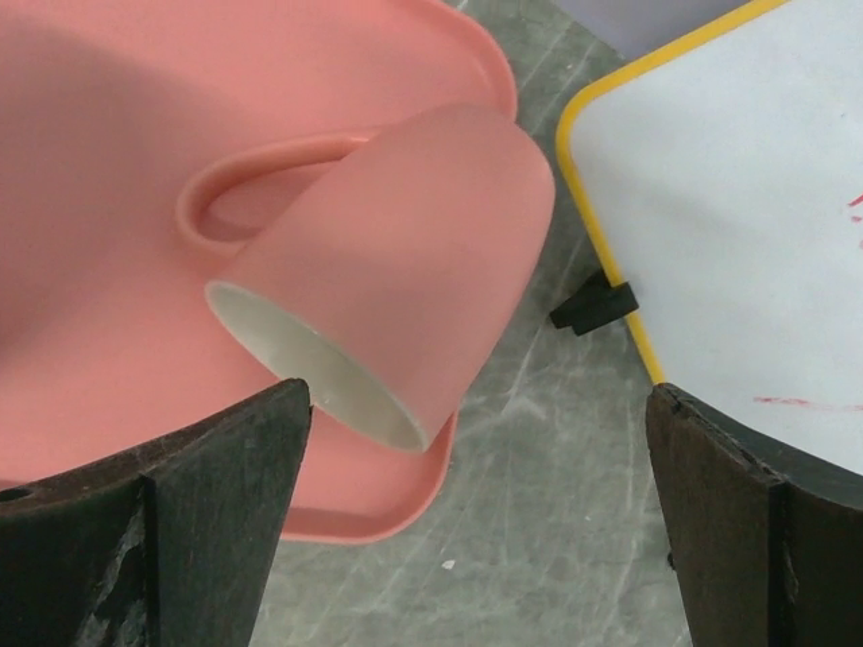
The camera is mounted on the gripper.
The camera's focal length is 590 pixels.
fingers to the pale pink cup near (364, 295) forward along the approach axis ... 2 cm
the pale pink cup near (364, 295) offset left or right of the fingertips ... left 3 cm
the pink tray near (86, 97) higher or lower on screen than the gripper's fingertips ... higher
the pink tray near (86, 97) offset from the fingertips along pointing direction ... 10 cm
